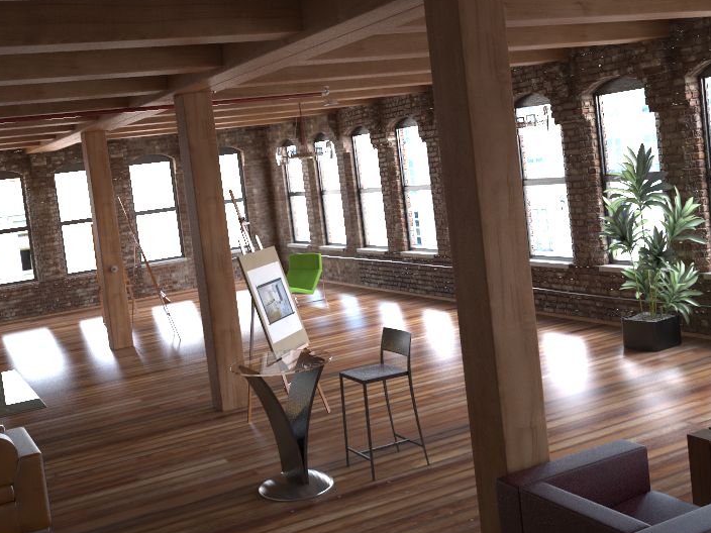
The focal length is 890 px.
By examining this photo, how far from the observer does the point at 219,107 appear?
11.5 m

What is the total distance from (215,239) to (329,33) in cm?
336

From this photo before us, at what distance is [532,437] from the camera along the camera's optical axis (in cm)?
480

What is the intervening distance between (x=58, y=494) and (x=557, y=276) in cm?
682

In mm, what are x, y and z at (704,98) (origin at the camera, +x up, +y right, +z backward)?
(1712, 3533, -9264)

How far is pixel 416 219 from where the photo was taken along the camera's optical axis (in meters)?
14.3

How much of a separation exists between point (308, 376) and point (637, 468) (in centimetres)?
240

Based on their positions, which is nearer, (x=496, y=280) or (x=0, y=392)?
(x=496, y=280)

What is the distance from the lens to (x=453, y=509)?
5.80 m

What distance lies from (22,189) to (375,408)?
10.8 m

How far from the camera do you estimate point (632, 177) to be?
896 centimetres

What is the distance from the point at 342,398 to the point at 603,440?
1943 millimetres

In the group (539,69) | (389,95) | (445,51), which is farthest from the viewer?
(389,95)

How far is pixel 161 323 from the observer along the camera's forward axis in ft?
47.2

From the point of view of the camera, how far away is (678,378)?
8219 millimetres

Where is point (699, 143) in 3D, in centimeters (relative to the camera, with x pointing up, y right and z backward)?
(126, 350, -933)

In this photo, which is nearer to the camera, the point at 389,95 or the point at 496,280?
the point at 496,280

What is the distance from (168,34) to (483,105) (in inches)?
77.4

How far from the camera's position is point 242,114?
13.2 meters

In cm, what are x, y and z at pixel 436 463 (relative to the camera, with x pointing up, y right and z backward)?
(-144, 59, -665)

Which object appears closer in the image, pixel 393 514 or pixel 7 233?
pixel 393 514

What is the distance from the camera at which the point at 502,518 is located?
4622mm

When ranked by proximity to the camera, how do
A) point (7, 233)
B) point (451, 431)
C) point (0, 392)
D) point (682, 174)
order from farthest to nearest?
1. point (7, 233)
2. point (682, 174)
3. point (0, 392)
4. point (451, 431)
